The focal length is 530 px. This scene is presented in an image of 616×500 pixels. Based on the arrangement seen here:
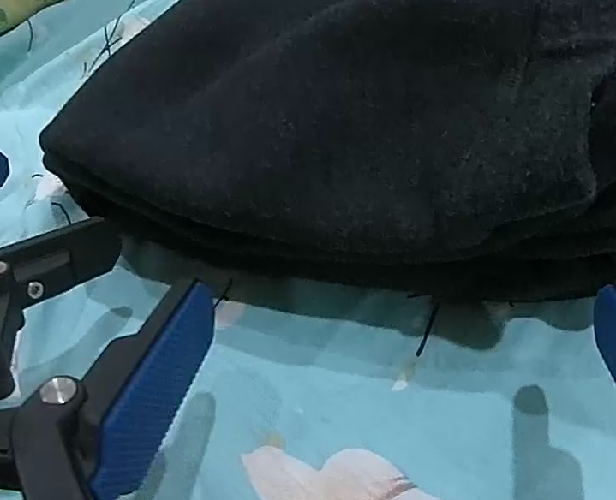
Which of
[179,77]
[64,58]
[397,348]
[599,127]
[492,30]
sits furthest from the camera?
[64,58]

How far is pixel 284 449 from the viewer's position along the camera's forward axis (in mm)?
154

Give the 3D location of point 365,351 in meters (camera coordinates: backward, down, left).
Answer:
(-0.170, 0.034, -0.018)

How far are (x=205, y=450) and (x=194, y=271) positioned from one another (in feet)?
0.25

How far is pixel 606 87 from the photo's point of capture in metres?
0.11

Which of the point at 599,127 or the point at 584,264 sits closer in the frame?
the point at 599,127

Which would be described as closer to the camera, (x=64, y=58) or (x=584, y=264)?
(x=584, y=264)

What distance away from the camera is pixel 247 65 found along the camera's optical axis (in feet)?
0.62

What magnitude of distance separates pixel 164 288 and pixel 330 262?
7.6cm

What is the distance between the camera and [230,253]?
0.654 ft

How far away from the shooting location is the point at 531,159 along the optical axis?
11.5cm

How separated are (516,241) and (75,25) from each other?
1.379 feet

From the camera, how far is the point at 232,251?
0.607ft

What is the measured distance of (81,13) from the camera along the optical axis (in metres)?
0.41

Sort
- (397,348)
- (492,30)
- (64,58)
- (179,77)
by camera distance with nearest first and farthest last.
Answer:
(492,30) → (397,348) → (179,77) → (64,58)

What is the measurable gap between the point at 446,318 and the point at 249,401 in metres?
0.07

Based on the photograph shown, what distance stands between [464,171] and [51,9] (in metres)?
0.43

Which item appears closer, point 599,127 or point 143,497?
point 599,127

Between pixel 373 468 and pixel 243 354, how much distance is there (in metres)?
0.06

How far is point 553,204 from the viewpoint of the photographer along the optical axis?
0.377ft

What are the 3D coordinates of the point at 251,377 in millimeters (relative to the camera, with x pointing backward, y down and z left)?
(-173, 43, 20)

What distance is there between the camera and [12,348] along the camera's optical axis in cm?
11.7

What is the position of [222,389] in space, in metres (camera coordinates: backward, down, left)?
(-0.172, 0.048, 0.030)
